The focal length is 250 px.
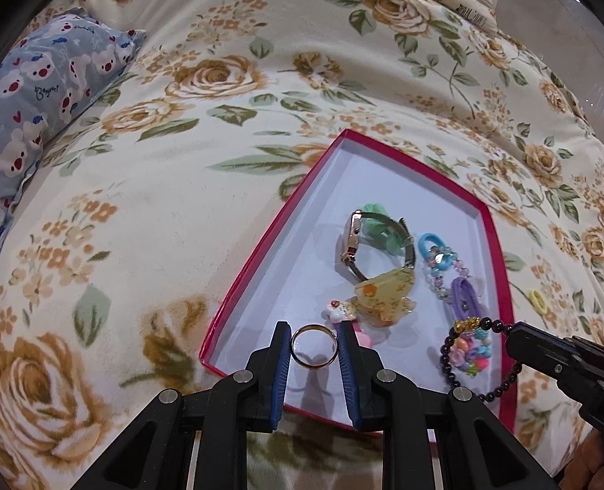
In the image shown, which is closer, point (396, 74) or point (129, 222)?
point (129, 222)

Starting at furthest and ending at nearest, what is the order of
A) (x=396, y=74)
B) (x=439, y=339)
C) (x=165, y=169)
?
(x=396, y=74), (x=165, y=169), (x=439, y=339)

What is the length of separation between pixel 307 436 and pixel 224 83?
50.9cm

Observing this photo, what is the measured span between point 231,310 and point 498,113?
0.724m

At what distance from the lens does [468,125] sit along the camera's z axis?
467mm

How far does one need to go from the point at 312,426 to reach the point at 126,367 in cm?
13.0

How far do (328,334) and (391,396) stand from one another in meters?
0.087

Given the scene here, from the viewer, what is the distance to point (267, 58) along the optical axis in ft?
1.250

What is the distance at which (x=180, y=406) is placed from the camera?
0.061 metres

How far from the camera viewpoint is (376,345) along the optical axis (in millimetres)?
152

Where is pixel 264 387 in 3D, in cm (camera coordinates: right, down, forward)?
(-1.3, 4.7, 7.3)

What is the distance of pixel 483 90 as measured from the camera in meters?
0.406

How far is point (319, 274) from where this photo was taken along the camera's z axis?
0.178m

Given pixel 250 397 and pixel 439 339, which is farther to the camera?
pixel 439 339

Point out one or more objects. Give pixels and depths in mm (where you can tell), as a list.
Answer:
- red tray [245,279]: 140 mm
- bedspread [146,190]: 217 mm
- dark bead bracelet [479,360]
- gold ring [314,347]

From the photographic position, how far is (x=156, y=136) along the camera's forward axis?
282 millimetres

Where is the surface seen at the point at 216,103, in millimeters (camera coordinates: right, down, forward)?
(-144, -239, 355)

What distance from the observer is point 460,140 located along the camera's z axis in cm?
42.7
